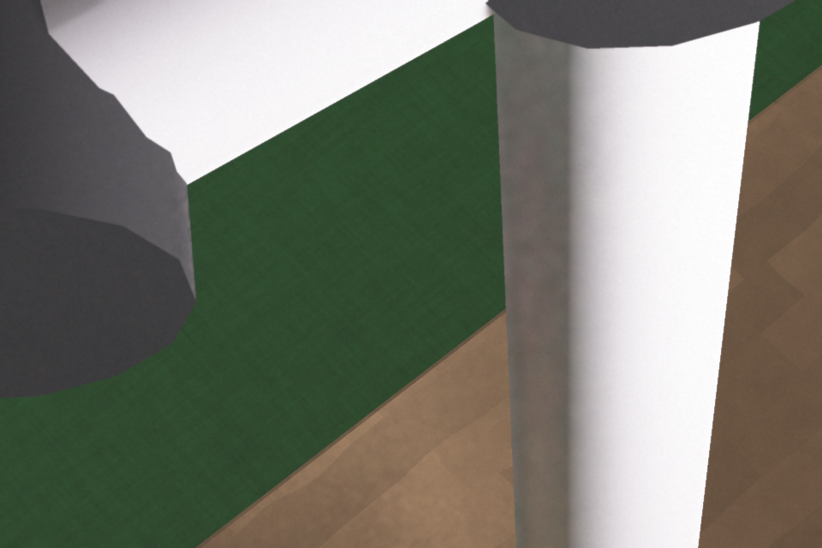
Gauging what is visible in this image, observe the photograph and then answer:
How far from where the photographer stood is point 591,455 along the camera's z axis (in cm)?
63.4

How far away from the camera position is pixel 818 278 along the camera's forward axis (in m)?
1.12

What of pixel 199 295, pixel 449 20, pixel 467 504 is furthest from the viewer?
pixel 199 295

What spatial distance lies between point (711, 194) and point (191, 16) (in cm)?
15.0

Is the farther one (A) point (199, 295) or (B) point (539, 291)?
(A) point (199, 295)

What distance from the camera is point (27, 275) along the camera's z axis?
0.42m

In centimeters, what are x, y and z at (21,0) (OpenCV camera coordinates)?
(-6.2, -4.4, 42.5)

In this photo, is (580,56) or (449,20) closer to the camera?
(449,20)

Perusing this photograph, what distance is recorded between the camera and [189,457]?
6.136 feet

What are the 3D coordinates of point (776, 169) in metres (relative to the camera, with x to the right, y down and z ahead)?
(0.157, -0.045, 1.145)

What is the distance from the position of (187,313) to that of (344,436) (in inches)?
24.53

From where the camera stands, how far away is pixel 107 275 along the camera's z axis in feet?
1.41

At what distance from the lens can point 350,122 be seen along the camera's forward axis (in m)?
2.02

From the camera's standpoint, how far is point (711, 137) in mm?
514

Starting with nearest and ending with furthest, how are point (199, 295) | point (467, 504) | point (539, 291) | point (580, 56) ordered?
point (580, 56) → point (539, 291) → point (467, 504) → point (199, 295)

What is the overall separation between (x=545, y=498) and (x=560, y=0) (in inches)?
9.99

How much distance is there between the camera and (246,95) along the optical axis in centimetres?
43.2

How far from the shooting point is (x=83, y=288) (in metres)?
0.43

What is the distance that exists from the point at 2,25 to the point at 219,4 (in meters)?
0.04

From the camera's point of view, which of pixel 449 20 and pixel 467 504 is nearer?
pixel 449 20

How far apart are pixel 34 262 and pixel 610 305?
0.17 meters

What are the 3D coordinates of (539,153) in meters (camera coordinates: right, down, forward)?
(0.025, -0.024, 0.521)

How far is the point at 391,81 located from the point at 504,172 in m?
1.50
